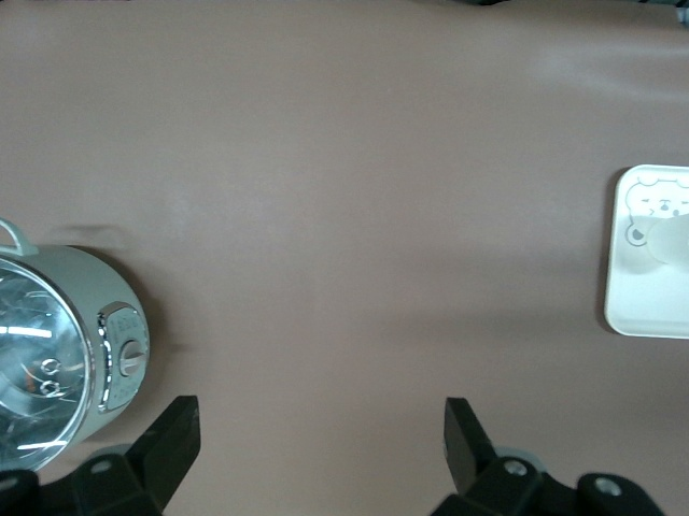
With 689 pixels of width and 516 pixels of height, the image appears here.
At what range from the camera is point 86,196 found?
54.7 cm

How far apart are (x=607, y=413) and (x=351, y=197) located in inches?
17.70

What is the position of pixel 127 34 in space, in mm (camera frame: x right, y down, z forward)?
(-286, -296, 536)

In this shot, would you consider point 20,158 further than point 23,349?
Yes

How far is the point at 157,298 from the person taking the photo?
554 mm

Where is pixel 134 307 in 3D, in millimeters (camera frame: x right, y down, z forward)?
(-260, 55, 504)

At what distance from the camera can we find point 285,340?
0.555m

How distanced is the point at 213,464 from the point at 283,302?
24.4 cm

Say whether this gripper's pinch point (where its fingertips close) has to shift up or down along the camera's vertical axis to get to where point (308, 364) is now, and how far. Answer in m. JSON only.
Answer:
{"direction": "down", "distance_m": 0.074}

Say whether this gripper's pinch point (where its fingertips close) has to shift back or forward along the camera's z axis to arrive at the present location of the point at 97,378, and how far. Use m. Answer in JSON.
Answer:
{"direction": "forward", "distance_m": 0.270}

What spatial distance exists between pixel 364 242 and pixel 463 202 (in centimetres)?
13.9

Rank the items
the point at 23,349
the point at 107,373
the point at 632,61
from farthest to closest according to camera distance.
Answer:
the point at 632,61 > the point at 23,349 > the point at 107,373

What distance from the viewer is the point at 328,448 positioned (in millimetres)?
562

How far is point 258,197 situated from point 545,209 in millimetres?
375

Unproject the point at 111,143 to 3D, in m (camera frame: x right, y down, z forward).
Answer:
(-0.310, -0.157, 0.543)

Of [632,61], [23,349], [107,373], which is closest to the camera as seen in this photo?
[107,373]

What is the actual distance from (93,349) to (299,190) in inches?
11.66

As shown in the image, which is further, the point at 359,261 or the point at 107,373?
the point at 359,261

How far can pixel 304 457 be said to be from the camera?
563 millimetres

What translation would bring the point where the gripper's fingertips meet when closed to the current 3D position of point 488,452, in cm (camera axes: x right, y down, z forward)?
(4.9, -0.9, -4.9)

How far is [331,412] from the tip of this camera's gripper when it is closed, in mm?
419

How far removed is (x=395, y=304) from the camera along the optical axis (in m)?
0.551

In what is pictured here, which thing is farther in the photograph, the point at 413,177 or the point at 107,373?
the point at 413,177

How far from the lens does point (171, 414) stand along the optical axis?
136 millimetres

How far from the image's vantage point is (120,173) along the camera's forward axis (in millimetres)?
545

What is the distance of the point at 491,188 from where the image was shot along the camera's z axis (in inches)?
21.36

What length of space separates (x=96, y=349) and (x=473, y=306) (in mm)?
445
